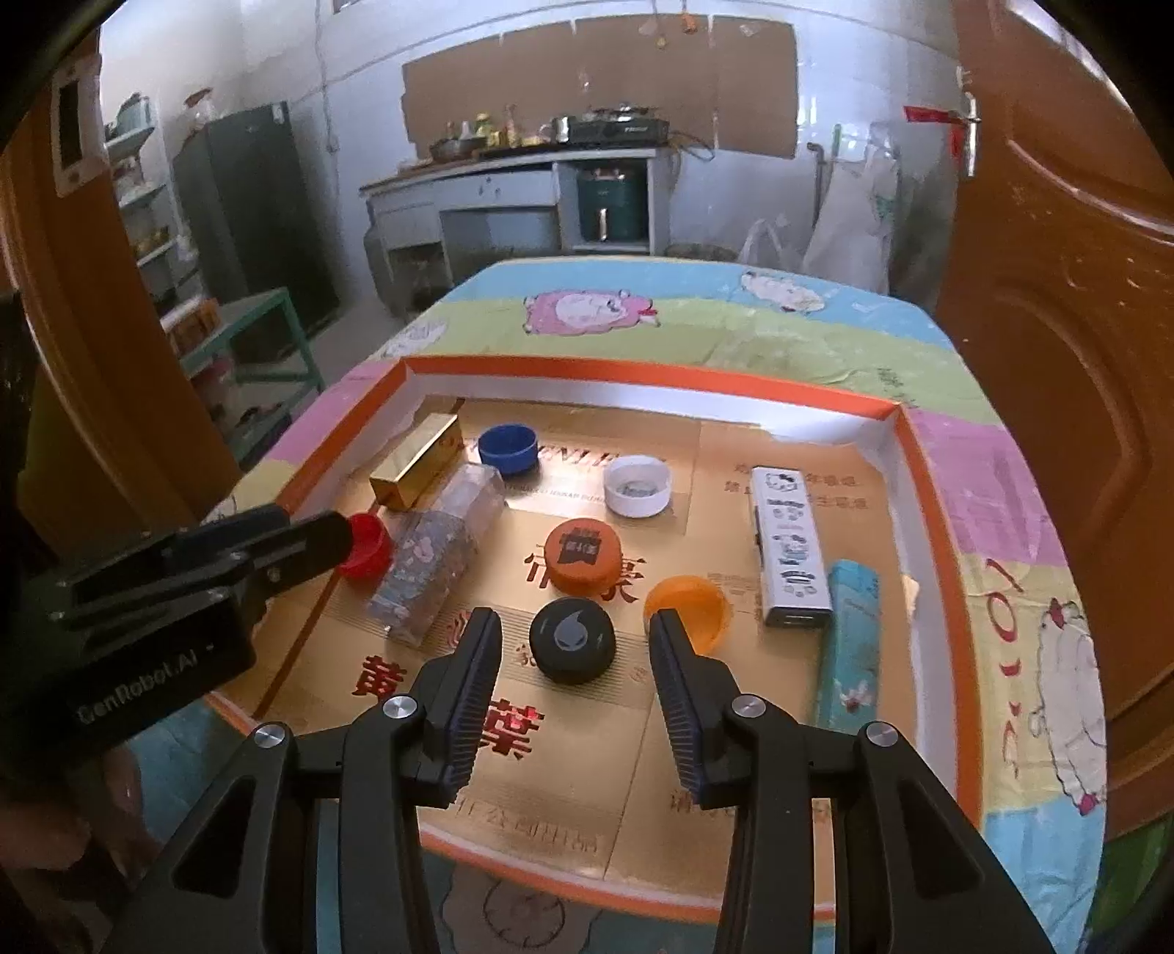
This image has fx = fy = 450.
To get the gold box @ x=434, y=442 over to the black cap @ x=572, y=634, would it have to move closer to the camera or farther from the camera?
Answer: closer
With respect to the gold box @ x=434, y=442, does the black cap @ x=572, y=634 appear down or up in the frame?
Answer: down
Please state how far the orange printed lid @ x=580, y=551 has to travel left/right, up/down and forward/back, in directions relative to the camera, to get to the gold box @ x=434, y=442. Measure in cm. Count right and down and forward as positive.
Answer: (-7.4, -4.9, 5.0)
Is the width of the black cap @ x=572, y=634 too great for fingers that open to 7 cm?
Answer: no
